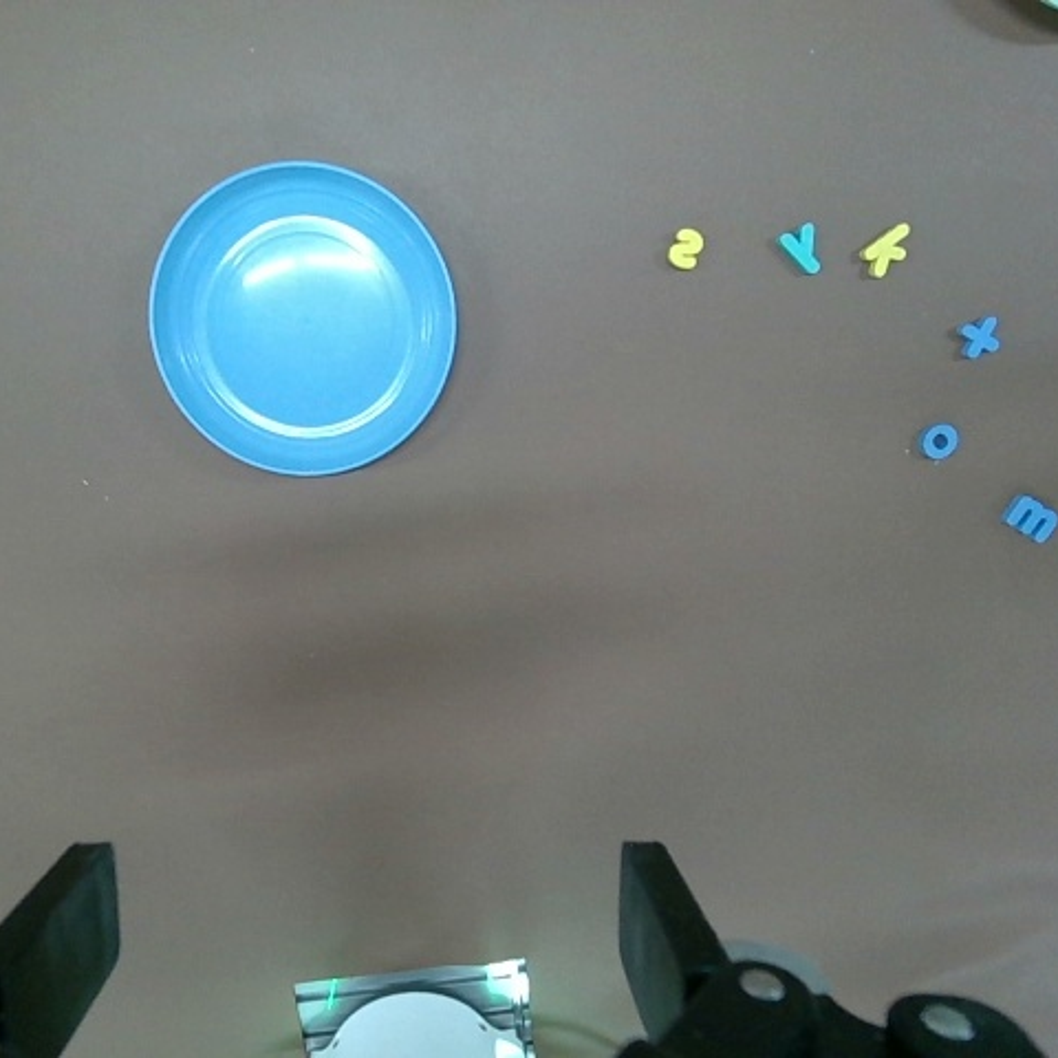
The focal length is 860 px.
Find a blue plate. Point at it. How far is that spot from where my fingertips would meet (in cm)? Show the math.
Where the fingertips would meet: pixel (372, 861), depth ≈ 16.4 cm
Blue plate: pixel (303, 314), depth ≈ 56.7 cm
Ahead = object depth - fingertip depth = 56.7 - 16.4 = 40.3 cm
Right of the fingertips ≈ -7.1 cm
Down from the fingertips ≈ -21.1 cm
Distance = √(ahead² + right² + down²) = √(40.3² + (-7.1)² + (-21.1)²) = 46.0 cm
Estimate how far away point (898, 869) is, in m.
0.701
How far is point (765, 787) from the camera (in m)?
0.677
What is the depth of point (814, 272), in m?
0.576
